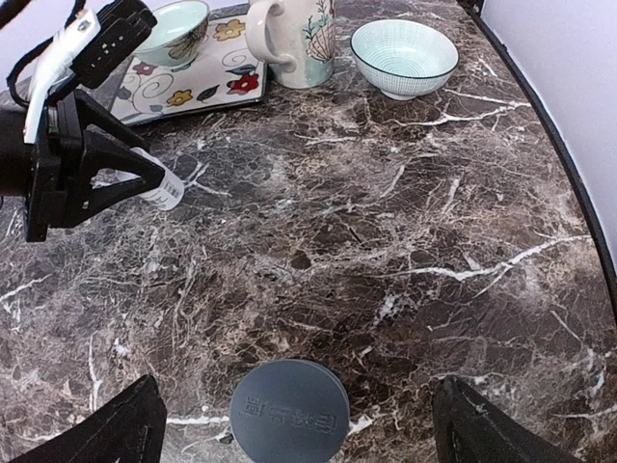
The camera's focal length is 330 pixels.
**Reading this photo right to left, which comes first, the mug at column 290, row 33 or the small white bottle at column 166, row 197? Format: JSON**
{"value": "the mug"}

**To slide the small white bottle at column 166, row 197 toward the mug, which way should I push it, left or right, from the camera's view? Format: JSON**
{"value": "right"}

